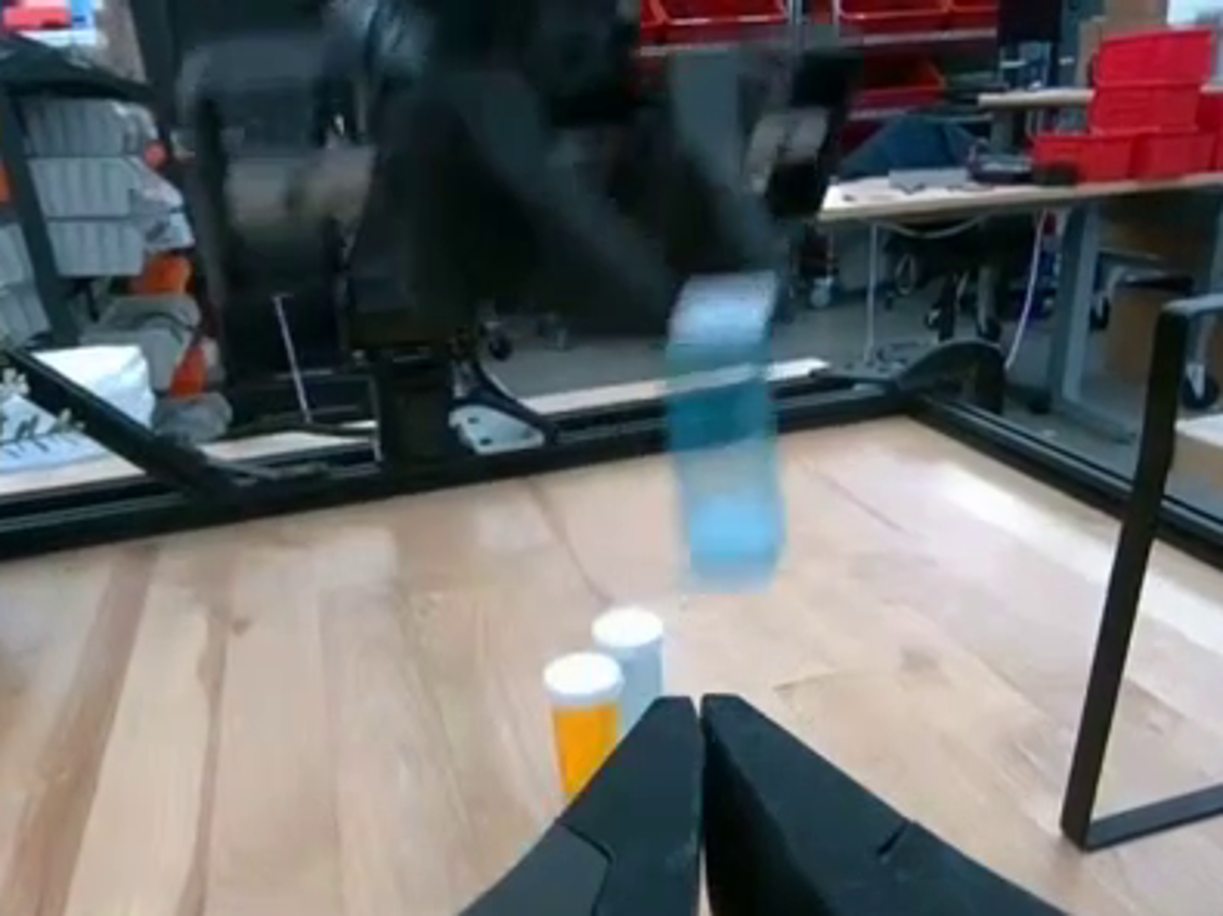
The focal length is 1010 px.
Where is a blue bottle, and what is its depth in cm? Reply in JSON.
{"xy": [719, 329], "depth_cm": 20.9}
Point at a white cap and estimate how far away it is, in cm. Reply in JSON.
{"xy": [580, 679], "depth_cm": 33.8}
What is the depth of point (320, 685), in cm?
46.2
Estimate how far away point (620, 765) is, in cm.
8.6
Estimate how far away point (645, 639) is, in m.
0.360
